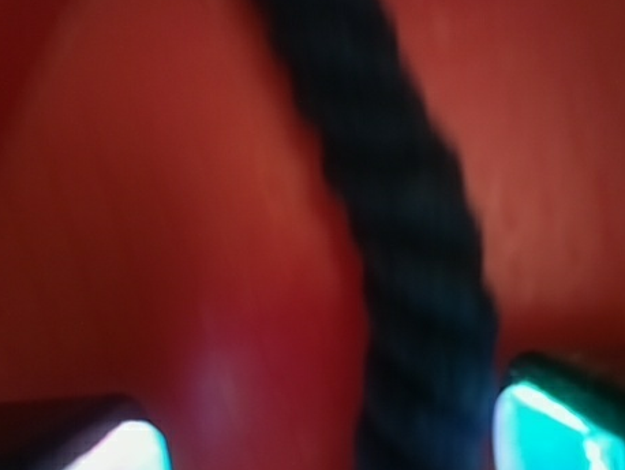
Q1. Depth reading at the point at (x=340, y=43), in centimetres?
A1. 7.0 centimetres, roughly.

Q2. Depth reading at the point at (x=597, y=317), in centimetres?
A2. 6.9 centimetres, roughly.

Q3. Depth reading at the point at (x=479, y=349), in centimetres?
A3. 6.6 centimetres, roughly.

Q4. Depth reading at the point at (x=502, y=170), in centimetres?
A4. 7.0 centimetres, roughly.

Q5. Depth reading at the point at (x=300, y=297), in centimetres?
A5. 7.1 centimetres, roughly.

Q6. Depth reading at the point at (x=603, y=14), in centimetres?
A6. 7.1 centimetres, roughly.

